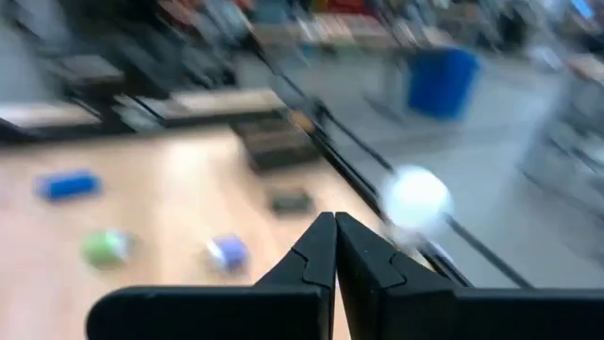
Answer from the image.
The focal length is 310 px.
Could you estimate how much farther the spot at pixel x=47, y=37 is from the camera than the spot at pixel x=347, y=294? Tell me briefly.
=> Looks like 0.187 m.
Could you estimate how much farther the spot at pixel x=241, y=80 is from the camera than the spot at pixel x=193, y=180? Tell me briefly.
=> Looks like 2.686 m.
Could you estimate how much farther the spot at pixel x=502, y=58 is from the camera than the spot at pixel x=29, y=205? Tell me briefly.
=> Looks like 4.059 m.
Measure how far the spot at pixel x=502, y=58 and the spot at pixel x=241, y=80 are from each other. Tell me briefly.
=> About 3.876 m, straight-line.
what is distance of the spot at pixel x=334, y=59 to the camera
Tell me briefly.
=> Around 4.462 m.
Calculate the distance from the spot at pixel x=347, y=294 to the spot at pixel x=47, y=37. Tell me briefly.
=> Approximately 0.342 m.
